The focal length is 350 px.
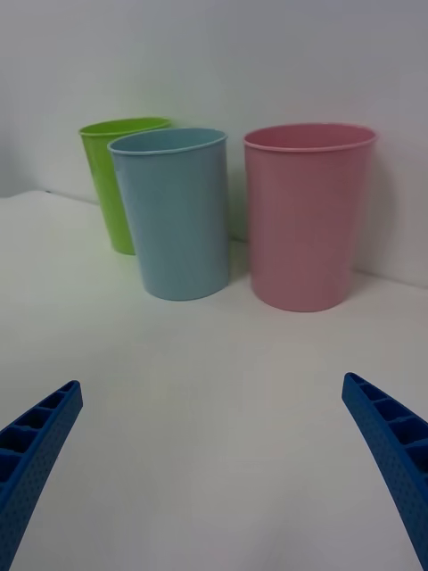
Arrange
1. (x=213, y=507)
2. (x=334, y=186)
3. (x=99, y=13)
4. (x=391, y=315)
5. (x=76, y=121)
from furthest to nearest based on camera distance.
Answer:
(x=76, y=121), (x=99, y=13), (x=391, y=315), (x=334, y=186), (x=213, y=507)

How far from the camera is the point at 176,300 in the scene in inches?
21.07

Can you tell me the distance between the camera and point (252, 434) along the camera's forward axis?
0.338 m

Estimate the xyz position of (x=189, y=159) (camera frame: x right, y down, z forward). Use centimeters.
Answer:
(-2.5, -15.5, 42.0)

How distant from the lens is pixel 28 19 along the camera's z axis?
2.430 ft

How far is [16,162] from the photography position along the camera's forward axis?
1.095 meters

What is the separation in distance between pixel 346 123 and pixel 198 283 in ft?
0.979

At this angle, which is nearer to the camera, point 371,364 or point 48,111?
point 371,364

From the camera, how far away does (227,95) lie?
0.557 m

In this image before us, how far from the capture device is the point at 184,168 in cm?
42.4

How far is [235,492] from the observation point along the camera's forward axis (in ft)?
0.962

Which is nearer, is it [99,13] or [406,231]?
[406,231]

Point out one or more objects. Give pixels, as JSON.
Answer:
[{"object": "lime green bin", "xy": [111, 183]}]

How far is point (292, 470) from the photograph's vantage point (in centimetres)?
30.5

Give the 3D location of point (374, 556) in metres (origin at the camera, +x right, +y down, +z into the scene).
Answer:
(0.118, 0.193, 0.249)

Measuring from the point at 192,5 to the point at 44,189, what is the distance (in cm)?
74.5

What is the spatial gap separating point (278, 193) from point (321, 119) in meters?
0.165

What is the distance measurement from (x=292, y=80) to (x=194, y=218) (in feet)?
0.784
